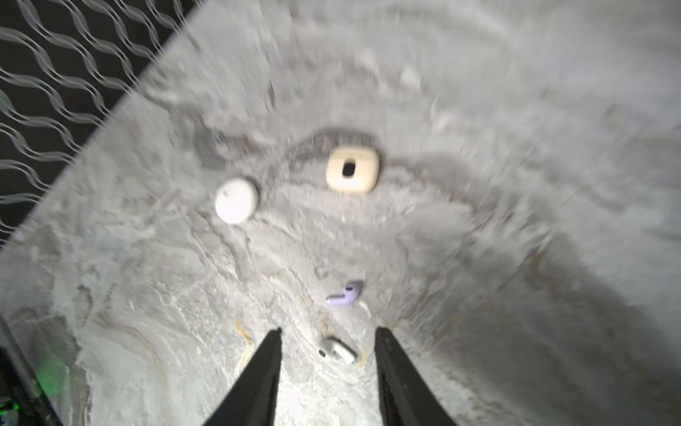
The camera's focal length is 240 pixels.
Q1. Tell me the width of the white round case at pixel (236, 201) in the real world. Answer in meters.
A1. 0.050 meters.

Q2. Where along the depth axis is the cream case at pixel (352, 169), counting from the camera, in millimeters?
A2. 235 millimeters.

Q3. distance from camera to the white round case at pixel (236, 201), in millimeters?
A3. 260 millimeters.

